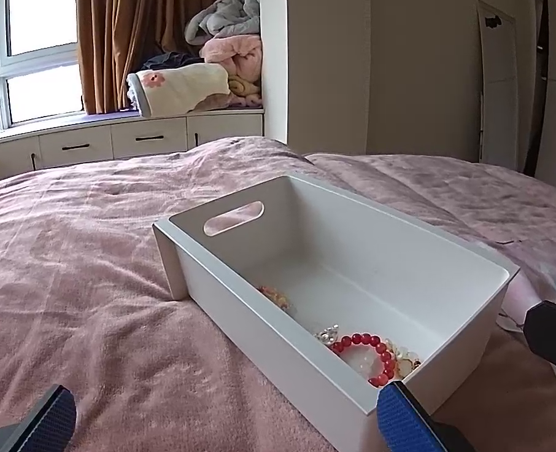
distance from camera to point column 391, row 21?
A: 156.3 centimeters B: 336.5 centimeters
A
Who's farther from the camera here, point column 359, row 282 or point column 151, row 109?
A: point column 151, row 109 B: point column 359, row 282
A
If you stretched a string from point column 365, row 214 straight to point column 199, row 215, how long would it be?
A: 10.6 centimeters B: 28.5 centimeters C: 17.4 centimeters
C
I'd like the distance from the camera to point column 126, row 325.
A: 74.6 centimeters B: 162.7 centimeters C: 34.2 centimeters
C
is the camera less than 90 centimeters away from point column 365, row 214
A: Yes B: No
A
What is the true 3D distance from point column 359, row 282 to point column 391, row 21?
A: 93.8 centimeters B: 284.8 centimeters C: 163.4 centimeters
C
